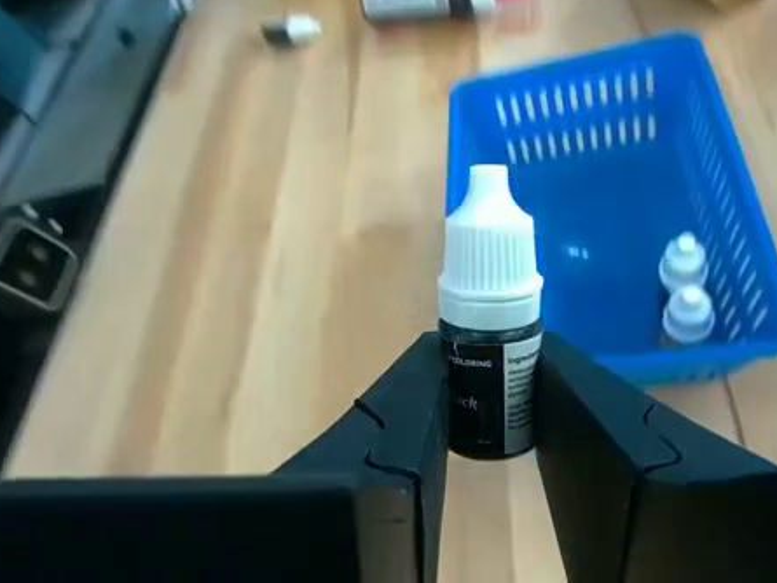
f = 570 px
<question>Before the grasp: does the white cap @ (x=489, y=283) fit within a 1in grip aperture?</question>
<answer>Yes.</answer>
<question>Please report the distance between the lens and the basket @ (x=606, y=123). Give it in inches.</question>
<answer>It's roughly 11.0in from the lens.</answer>
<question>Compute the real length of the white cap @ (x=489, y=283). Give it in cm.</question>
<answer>Around 2.6cm, longest side.</answer>
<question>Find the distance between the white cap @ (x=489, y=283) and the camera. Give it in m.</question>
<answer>Depth: 0.089m.</answer>
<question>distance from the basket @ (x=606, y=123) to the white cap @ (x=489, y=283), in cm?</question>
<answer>I'd say 21.8cm.</answer>
